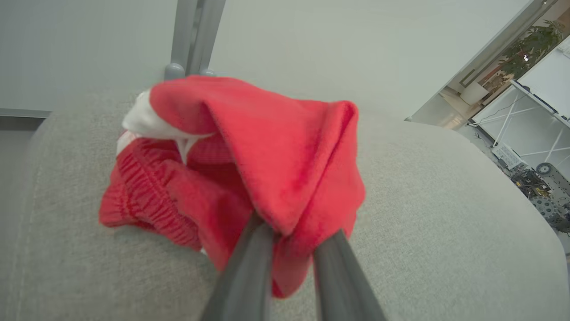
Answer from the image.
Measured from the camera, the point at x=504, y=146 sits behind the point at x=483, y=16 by 1961 millimeters.
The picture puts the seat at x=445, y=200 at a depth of 295 millimeters.
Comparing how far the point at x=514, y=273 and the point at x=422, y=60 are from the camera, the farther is the point at x=422, y=60.
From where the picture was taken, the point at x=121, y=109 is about 192 millimeters away.
